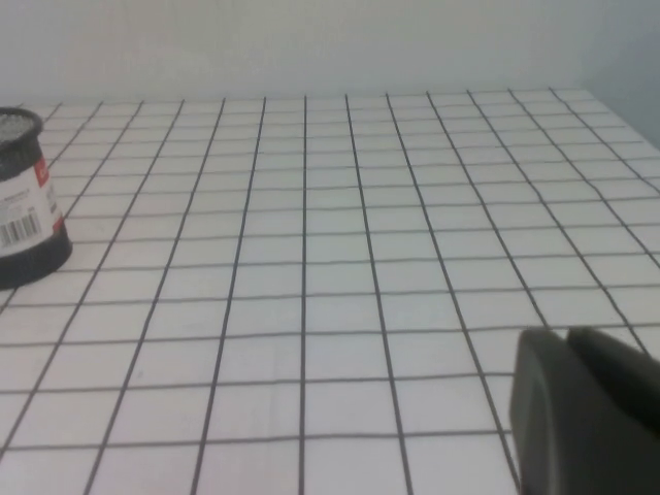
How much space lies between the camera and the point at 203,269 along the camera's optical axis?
431mm

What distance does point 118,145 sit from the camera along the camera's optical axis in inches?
24.53

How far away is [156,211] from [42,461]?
24.7cm

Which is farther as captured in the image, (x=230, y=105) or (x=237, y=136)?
(x=230, y=105)

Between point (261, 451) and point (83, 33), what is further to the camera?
point (83, 33)

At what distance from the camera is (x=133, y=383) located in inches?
13.33

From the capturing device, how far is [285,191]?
0.529 m

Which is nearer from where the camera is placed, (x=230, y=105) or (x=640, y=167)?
(x=640, y=167)

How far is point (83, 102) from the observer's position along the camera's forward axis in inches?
29.03

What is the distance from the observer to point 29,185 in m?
0.398

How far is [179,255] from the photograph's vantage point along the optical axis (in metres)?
0.447

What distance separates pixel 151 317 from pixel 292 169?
0.745ft

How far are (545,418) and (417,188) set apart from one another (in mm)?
441

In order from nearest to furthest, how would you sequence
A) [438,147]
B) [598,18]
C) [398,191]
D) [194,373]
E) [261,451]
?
[261,451], [194,373], [398,191], [438,147], [598,18]

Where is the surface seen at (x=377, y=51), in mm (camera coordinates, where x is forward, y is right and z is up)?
(708, 64, 231)

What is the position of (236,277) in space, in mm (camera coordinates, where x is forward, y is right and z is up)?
(421, -58, -16)

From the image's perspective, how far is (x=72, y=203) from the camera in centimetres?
52.2

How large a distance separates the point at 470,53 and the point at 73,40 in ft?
1.471

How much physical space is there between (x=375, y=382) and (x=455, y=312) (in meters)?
0.078

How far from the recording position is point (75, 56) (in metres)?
0.720

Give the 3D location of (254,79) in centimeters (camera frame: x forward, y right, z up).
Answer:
(72.8, -7.9, 20.4)

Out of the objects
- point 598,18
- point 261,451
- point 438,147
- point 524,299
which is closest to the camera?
point 261,451

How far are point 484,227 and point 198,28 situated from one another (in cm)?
41.6
